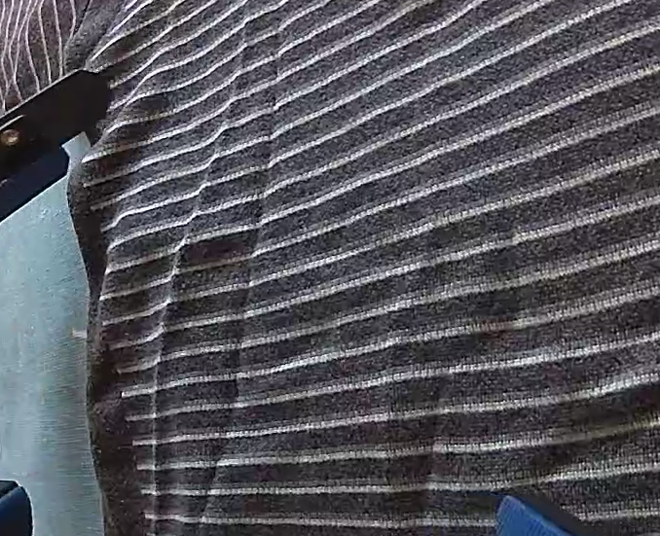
What is the distance between the spot at pixel column 140, row 439 and the spot at pixel column 263, row 514, measured point to point? Measure in millimeters. -> roughly 75 millimetres
How far is the spot at pixel column 263, row 514 from me, looking through this camera? Measure in millimeters. -> roughly 229 millimetres
How long would a straight line from the spot at pixel column 376, row 191 to the spot at pixel column 478, row 434 be? Measure in millimeters. -> roughly 77 millimetres
Range to the spot at pixel column 376, row 191? Measure in millimeters. -> roughly 214 millimetres
Range to the spot at pixel column 238, row 404? Measure in millimeters. -> roughly 242 millimetres
From the camera, how far is the spot at pixel column 311, row 154? Measure in millimeters. -> roughly 233 millimetres
